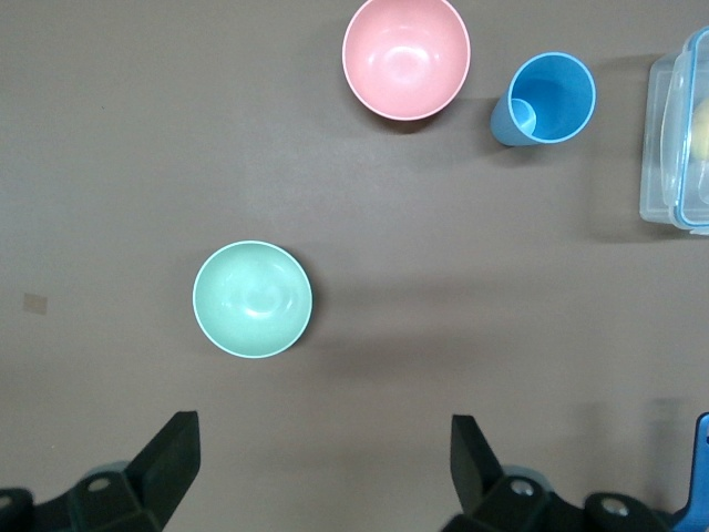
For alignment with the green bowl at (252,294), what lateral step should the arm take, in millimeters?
117 millimeters left to line up with the green bowl at (252,294).
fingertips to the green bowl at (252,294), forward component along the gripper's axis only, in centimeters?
It's 37.1 centimeters.
